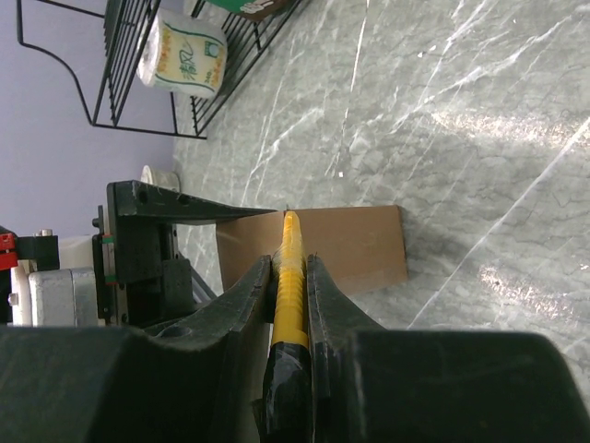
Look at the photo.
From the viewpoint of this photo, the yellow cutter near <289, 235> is 17 cm away.
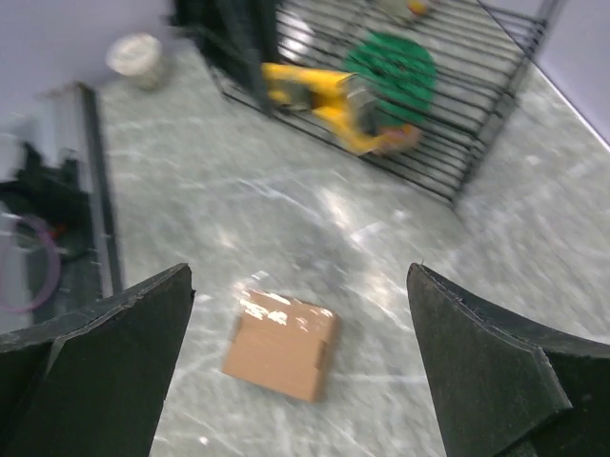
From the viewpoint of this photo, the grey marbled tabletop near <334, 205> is 55 cm away.
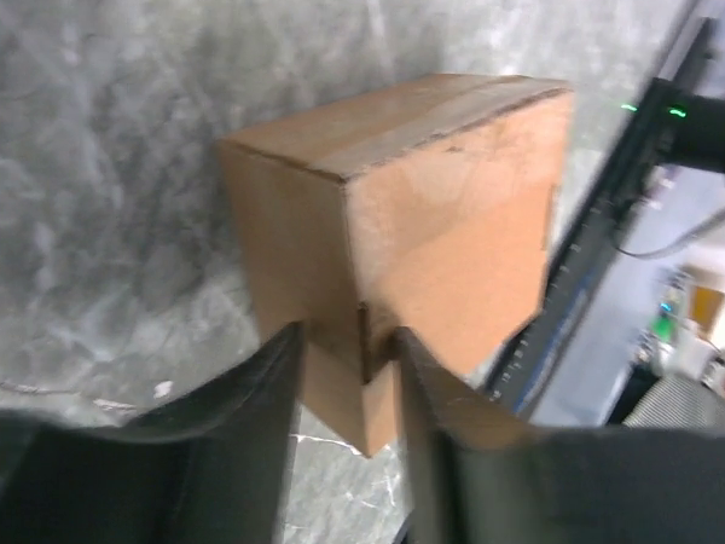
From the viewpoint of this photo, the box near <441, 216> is 14 cm away.
